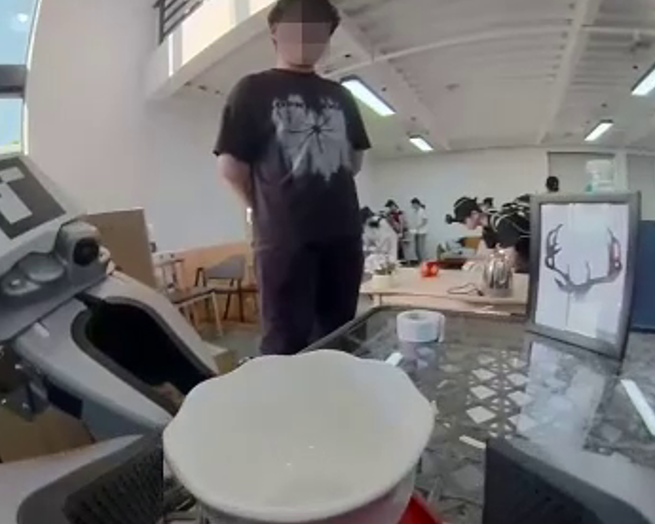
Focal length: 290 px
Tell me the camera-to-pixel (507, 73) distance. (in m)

about 2.84 m

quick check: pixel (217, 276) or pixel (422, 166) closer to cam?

pixel (217, 276)

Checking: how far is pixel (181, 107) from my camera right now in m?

about 2.95 m

